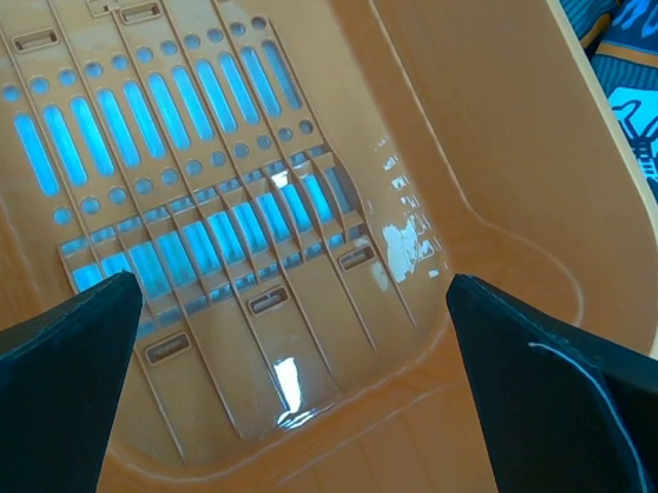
(1) is the point at column 624, row 329 further away than 300 millimetres from cam
(yes/no)
Solution: No.
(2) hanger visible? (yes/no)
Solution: No.
(3) Estimate how far from the lens the orange basket near column 483, row 115 is.
Solution: 297 millimetres.
